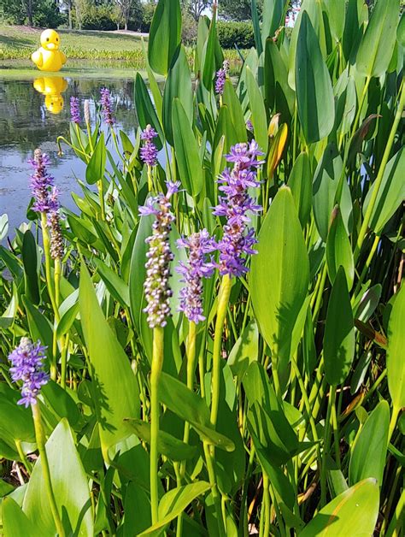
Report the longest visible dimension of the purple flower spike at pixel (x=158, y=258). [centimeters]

12.0

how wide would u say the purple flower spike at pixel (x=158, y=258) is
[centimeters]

2.1

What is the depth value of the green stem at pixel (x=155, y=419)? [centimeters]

68.9

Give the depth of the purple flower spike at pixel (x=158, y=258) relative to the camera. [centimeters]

67.8

